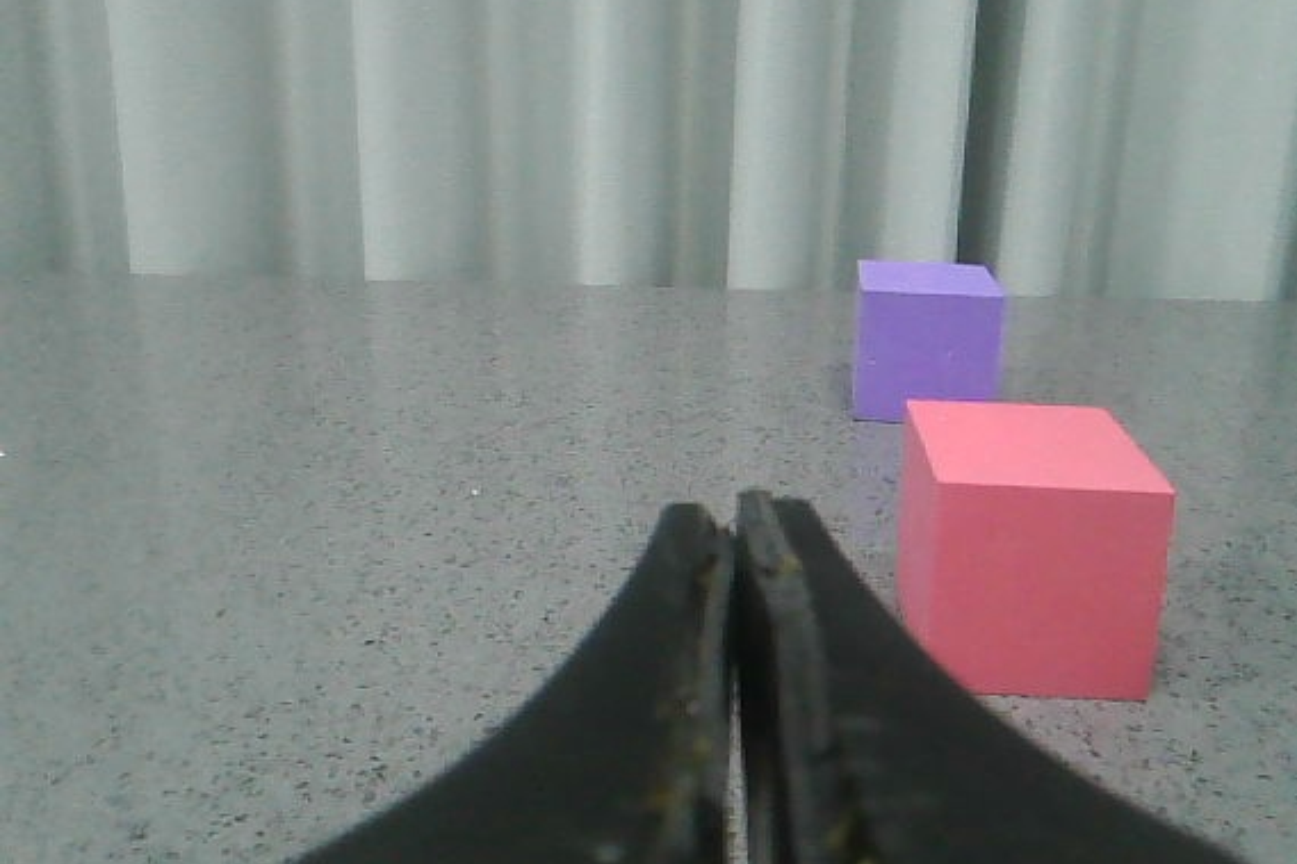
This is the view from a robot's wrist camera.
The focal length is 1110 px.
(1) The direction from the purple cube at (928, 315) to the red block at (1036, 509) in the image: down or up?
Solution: Down
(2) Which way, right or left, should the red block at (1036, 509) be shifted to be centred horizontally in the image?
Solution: Left
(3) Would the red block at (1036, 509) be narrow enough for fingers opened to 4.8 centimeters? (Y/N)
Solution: N
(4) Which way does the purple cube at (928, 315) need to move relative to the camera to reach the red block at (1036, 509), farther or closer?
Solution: Closer
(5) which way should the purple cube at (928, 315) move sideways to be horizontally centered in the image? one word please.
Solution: Left
